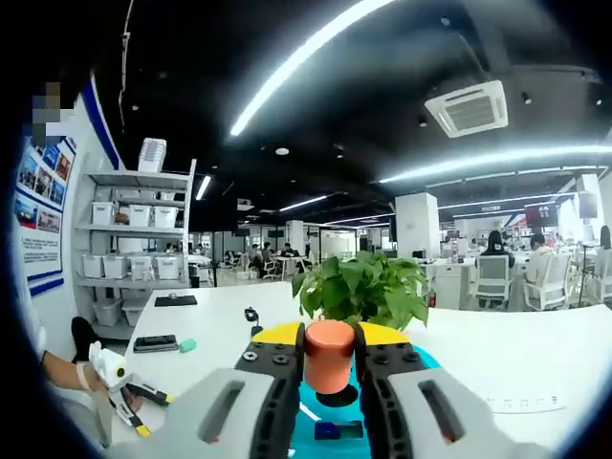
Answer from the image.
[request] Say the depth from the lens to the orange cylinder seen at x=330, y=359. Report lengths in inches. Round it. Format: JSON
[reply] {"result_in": 4}
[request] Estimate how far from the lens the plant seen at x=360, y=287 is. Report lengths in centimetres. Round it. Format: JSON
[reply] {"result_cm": 43}
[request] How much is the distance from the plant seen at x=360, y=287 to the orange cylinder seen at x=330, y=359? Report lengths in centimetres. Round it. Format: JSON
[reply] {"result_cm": 35}
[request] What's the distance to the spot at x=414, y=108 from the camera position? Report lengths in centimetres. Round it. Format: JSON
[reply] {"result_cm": 193}
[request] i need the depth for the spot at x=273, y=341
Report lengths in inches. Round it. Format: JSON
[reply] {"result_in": 3}
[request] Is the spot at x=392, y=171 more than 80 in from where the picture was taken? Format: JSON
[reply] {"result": true}
